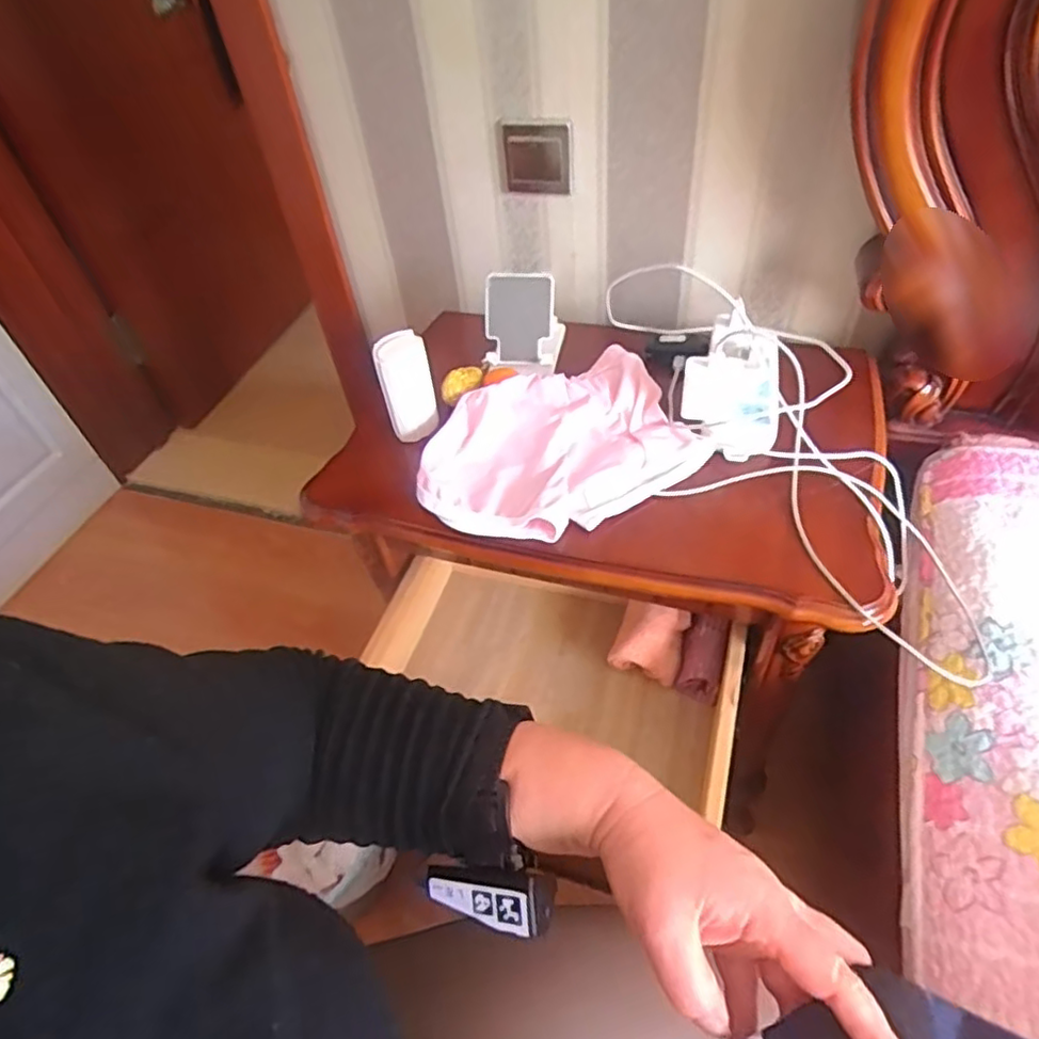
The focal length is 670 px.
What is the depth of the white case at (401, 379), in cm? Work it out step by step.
Edges: (394, 332), (420, 440)
Real size ~ 11.7 cm
Apparent size = sqrt((420 - 394)**2 + (440 - 332)**2) = 111 px
Depth = focal length * real size / apparent size = 670 * 11.7 / 111 = 70.6 cm
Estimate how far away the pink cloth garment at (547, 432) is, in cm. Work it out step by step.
Edges: (417, 499), (664, 411)
Real size ~ 26.7 cm
Apparent size = sqrt((664 - 417)**2 + (499 - 411)**2) = 262 px
Depth = focal length * real size / apparent size = 670 * 26.7 / 262 = 68.3 cm
